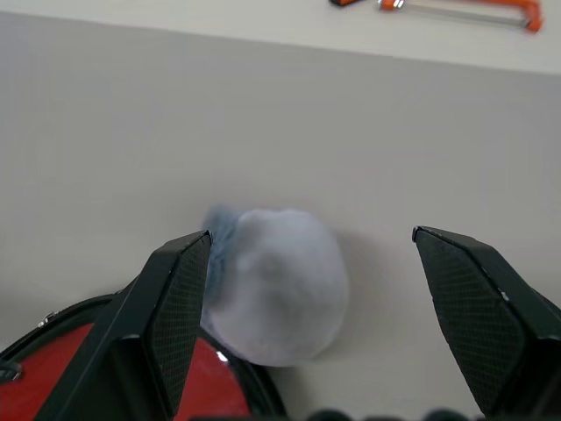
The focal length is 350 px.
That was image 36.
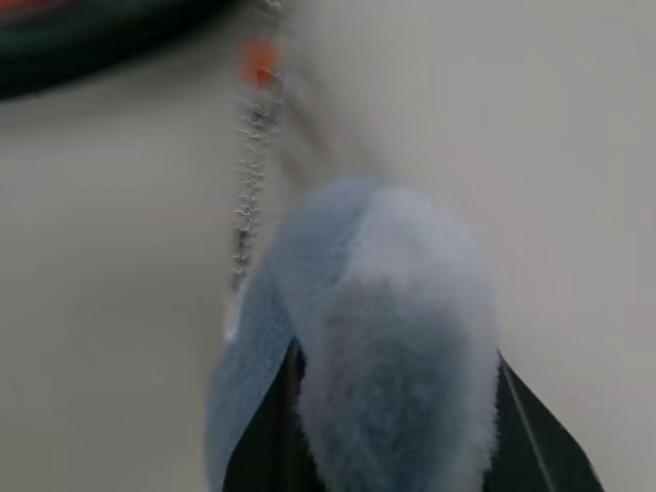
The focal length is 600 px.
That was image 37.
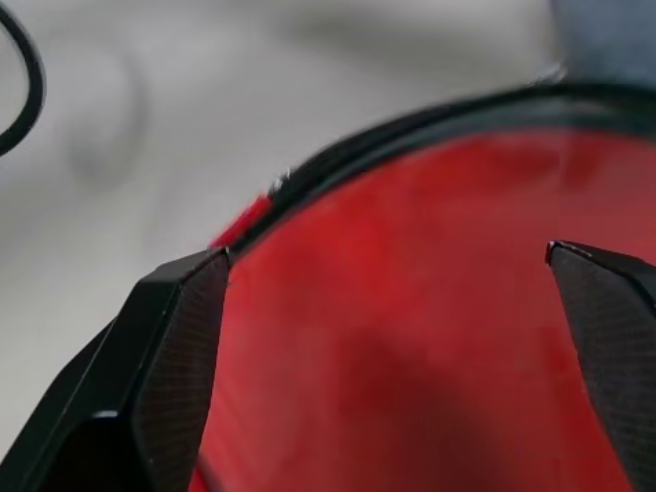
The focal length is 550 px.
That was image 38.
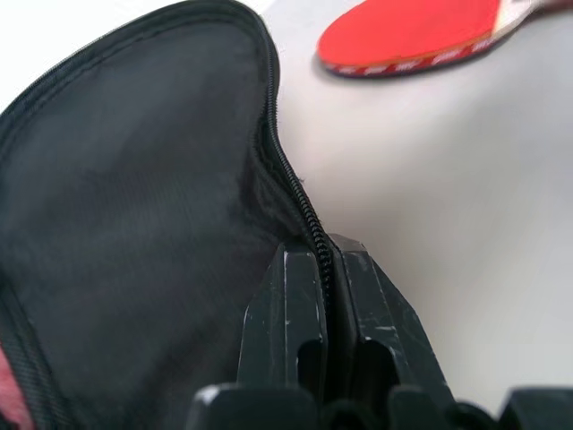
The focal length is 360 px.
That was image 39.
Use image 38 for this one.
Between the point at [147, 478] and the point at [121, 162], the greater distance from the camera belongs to the point at [121, 162].
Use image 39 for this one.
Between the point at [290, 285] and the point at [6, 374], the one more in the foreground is the point at [290, 285].
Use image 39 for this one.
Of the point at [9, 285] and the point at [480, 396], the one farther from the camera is the point at [9, 285].
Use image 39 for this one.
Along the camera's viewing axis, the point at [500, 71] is 22.4 cm out.
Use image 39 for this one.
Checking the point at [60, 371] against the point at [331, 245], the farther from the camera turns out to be the point at [60, 371].
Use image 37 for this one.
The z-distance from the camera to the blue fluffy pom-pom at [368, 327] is 6.6 cm.
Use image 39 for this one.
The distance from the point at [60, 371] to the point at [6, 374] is 1.9 cm.
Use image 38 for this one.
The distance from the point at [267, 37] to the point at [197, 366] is 20.1 cm.
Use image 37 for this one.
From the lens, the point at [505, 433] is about 6.3 cm away.
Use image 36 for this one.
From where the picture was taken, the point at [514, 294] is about 6.6 cm away.
